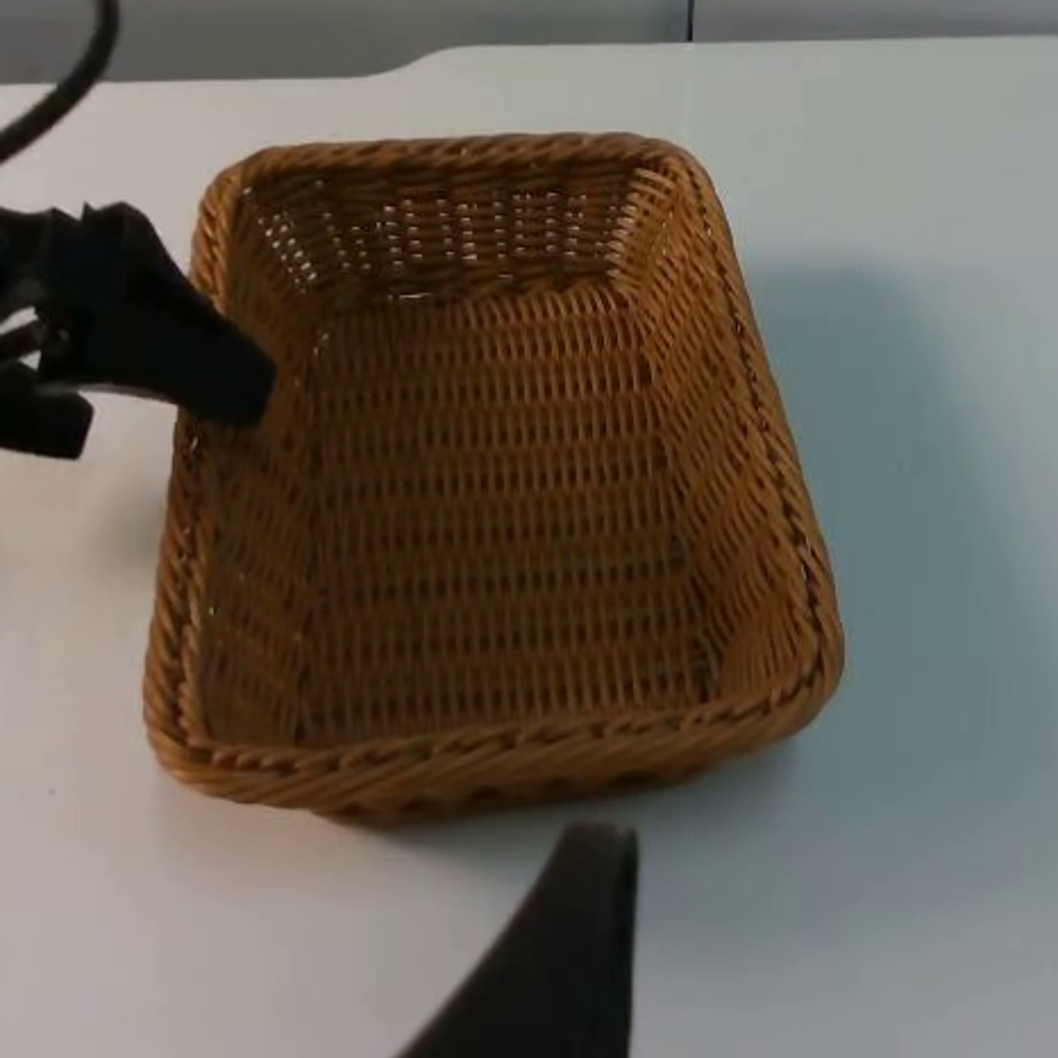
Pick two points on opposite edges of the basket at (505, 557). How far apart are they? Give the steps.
True size ≈ 19.5 cm
Edge pixels: (171, 491), (795, 461)
Size in the image = sqrt((795 - 171)^2 + (491 - 461)^2) = 625 px
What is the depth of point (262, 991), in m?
0.395
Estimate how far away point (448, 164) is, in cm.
55.4
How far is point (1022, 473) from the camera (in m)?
0.541
